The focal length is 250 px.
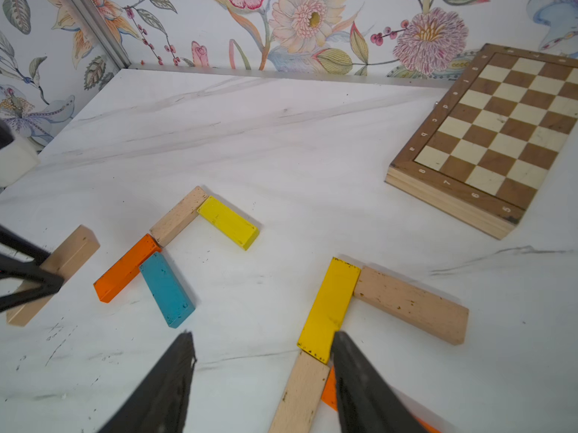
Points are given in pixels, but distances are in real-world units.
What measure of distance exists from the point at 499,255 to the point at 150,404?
0.317m

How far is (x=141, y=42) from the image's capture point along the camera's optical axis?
1.844 ft

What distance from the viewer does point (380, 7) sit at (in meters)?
0.380

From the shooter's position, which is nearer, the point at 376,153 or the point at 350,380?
the point at 350,380

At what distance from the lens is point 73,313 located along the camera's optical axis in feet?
0.977

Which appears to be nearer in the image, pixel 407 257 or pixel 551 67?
pixel 407 257

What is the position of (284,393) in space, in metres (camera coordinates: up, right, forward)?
(-0.143, -0.006, 0.224)

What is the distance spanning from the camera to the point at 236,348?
25.9cm

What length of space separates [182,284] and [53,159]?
0.427 meters

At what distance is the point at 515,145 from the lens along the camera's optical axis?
0.956ft

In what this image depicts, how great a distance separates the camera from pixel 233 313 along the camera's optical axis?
27.6 cm

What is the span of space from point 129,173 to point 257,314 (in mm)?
324

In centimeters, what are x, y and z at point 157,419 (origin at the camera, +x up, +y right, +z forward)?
(-5.1, -3.5, 6.5)

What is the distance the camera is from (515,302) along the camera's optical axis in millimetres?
251

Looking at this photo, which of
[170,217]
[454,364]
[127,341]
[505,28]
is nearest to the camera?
[454,364]

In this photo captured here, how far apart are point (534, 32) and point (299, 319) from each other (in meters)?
0.454

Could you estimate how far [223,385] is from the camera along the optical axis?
24.5 centimetres

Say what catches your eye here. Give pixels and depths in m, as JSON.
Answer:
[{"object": "beige top bar", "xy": [410, 303], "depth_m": 0.247}, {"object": "yellow block", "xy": [330, 301], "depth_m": 0.256}]
